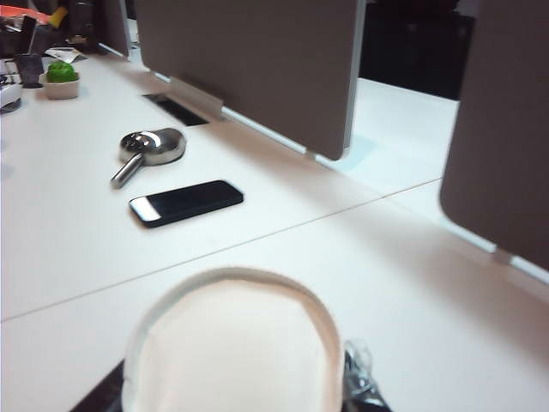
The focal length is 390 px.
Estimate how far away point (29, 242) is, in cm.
51.3
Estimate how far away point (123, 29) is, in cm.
167.6
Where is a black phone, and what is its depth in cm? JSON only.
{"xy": [157, 209], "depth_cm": 57.3}
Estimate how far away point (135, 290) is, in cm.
43.7
